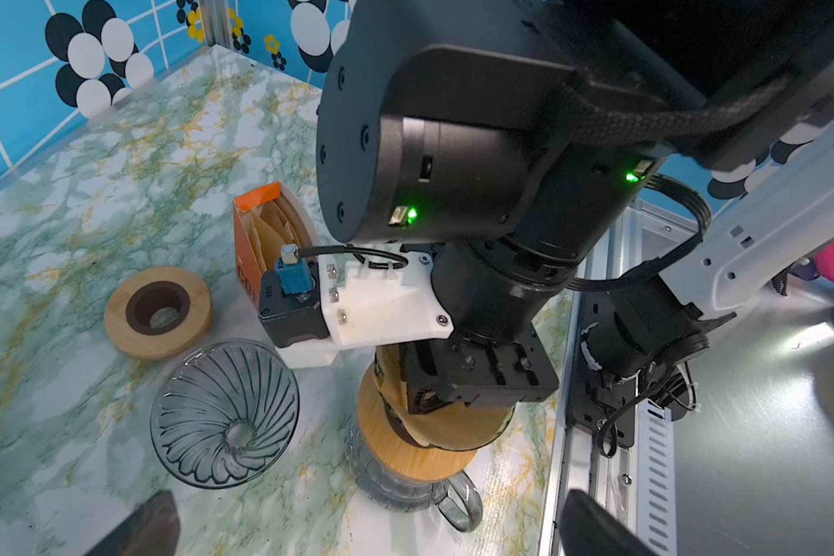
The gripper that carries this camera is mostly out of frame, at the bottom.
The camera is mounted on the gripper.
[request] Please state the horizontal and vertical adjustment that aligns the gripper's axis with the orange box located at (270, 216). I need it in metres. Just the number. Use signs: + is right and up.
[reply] (-0.094, -0.035)
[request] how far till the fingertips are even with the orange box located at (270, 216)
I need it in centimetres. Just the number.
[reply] 33.0
